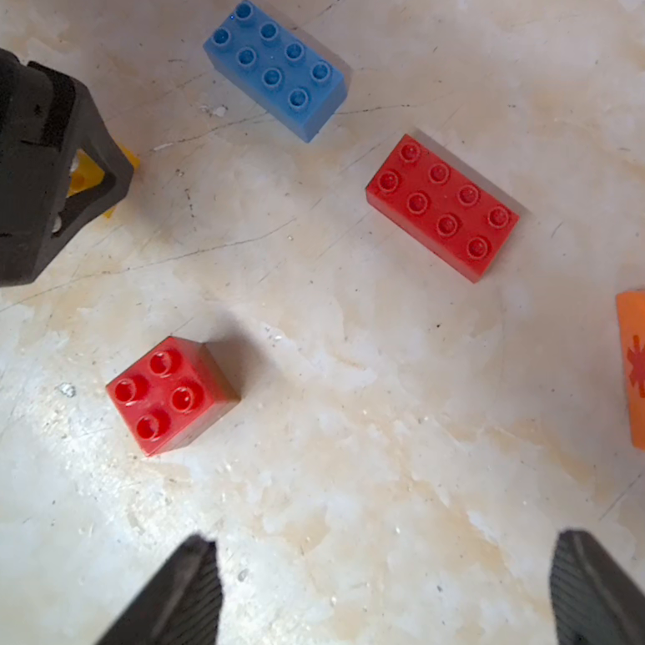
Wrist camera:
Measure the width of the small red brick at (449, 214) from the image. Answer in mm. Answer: 35 millimetres
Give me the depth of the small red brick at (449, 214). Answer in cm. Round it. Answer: 25 centimetres
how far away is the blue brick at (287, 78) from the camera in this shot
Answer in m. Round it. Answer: 0.27 metres
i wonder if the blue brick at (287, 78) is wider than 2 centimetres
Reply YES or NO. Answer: YES
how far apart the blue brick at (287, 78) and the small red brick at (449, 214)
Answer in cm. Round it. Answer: 10 centimetres
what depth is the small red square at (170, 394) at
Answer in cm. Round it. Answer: 22 centimetres
